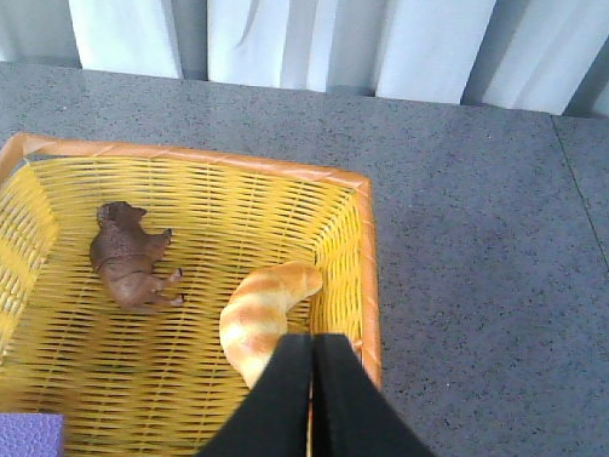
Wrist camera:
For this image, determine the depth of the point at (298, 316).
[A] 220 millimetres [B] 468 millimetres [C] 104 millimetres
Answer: [B]
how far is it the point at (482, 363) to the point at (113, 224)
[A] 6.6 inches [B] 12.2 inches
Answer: [B]
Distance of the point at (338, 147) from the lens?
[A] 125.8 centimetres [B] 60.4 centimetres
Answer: [B]
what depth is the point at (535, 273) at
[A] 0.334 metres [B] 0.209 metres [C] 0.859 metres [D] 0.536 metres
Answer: [D]
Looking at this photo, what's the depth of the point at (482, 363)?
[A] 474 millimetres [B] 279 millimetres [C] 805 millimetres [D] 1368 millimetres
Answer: [A]
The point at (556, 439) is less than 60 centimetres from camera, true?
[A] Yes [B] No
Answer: [A]
